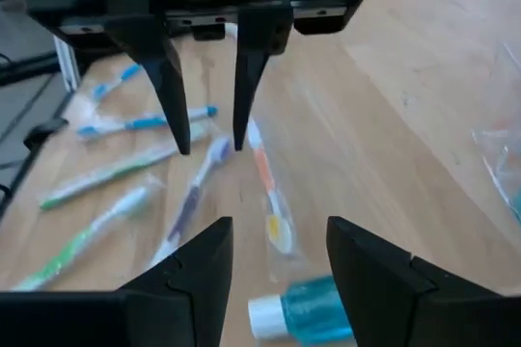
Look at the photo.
How much up-down offset separates the white cap from the TCP's approach line in the tool frame, in m? down: 0.084
